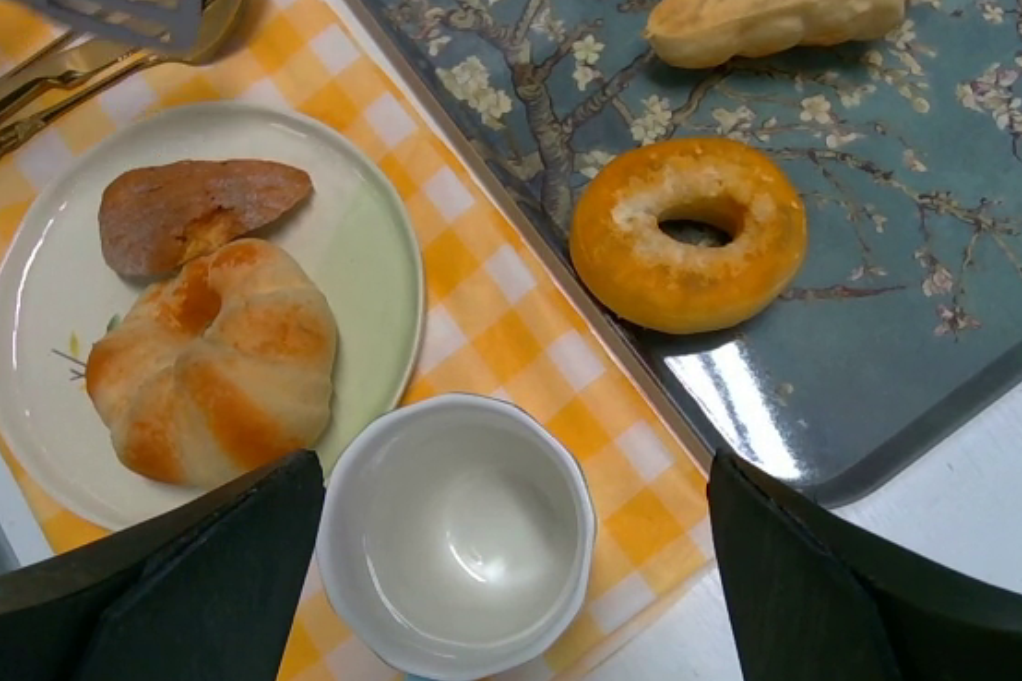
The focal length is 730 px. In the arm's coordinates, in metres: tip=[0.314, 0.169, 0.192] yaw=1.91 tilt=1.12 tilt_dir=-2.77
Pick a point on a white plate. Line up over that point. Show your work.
White plate: pixel (54, 299)
Spot straight below the gripper: (551, 513)
Error right in the image ≈ -0.242 m
Error up in the image ≈ 0.101 m
Image right, in the arm's axes = (cos(yaw), sin(yaw)) = (cos(1.91), sin(1.91)) = (-0.333, 0.943)
Image up, in the arm's axes = (-sin(yaw), cos(yaw)) = (-0.943, -0.333)
Move = error right × image right + error up × image up = -0.242 × (-0.333, 0.943) + 0.101 × (-0.943, -0.333) = (-0.015, -0.262) m
Target = tip + move = (0.314, 0.169) + (-0.015, -0.262) = (0.299, -0.093) m
Distance to move = √((-0.015)² + (-0.262)²) = 0.262 m
Already lined up (within 0.02 m)? 0.262 ≥ 0.02, so no
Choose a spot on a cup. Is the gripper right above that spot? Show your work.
Cup: pixel (456, 530)
Spot straight below the gripper: (551, 513)
Error right in the image ≈ -0.034 m
Error up in the image ≈ -0.007 m
Image right, in the arm's axes = (cos(yaw), sin(yaw)) = (cos(1.91), sin(1.91)) = (-0.333, 0.943)
Image up, in the arm's axes = (-sin(yaw), cos(yaw)) = (-0.943, -0.333)
Move = error right × image right + error up × image up = -0.034 × (-0.333, 0.943) + (-0.007) × (-0.943, -0.333) = (0.018, -0.030) m
Target = tip + move = (0.314, 0.169) + (0.018, -0.030) = (0.332, 0.139) m
Distance to move = √(0.018² + (-0.030)²) = 0.035 m
Lined up (within 0.02 m)? 0.035 ≥ 0.02, so no
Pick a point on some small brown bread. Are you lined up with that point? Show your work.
Small brown bread: pixel (165, 216)
Spot straight below the gripper: (551, 513)
Error right in the image ≈ -0.171 m
Error up in the image ≈ 0.128 m
Image right, in the arm's axes = (cos(yaw), sin(yaw)) = (cos(1.91), sin(1.91)) = (-0.333, 0.943)
Image up, in the arm's axes = (-sin(yaw), cos(yaw)) = (-0.943, -0.333)
Move = error right × image right + error up × image up = -0.171 × (-0.333, 0.943) + 0.128 × (-0.943, -0.333) = (-0.064, -0.204) m
Target = tip + move = (0.314, 0.169) + (-0.064, -0.204) = (0.250, -0.035) m
Distance to move = √((-0.064)² + (-0.204)²) = 0.214 m
Lined up (within 0.02 m)? 0.214 ≥ 0.02, so no
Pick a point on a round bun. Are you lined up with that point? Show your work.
Round bun: pixel (209, 382)
Spot straight below the gripper: (551, 513)
Error right in the image ≈ -0.131 m
Error up in the image ≈ 0.047 m
Image right, in the arm's axes = (cos(yaw), sin(yaw)) = (cos(1.91), sin(1.91)) = (-0.333, 0.943)
Image up, in the arm's axes = (-sin(yaw), cos(yaw)) = (-0.943, -0.333)
Move = error right × image right + error up × image up = -0.131 × (-0.333, 0.943) + 0.047 × (-0.943, -0.333) = (-0.001, -0.139) m
Target = tip + move = (0.314, 0.169) + (-0.001, -0.139) = (0.313, 0.030) m
Distance to move = √((-0.001)² + (-0.139)²) = 0.139 m
Lined up (within 0.02 m)? 0.139 ≥ 0.02, so no
